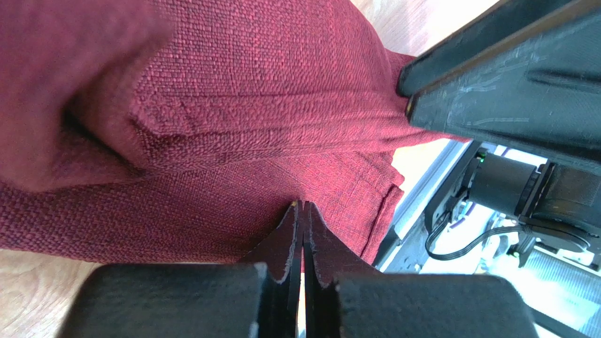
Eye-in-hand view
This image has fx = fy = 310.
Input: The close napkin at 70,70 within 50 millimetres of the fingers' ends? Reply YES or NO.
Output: NO
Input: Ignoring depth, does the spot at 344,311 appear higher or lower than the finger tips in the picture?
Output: lower
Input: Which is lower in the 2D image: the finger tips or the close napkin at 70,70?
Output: the finger tips
